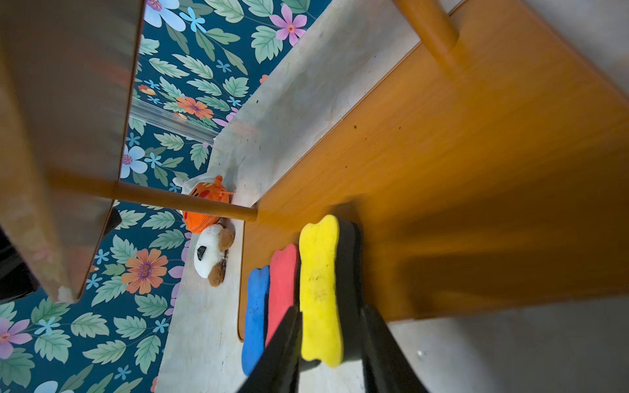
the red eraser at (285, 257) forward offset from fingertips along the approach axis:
0.06 meters
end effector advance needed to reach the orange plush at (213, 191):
0.26 meters
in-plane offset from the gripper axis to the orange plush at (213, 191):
left 0.19 meters and down 0.08 meters
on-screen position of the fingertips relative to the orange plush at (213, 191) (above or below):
below
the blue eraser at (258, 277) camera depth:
0.18 meters
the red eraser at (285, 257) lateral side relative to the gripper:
left
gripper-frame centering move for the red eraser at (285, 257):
left 0.03 meters and down 0.02 meters
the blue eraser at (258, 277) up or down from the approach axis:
down
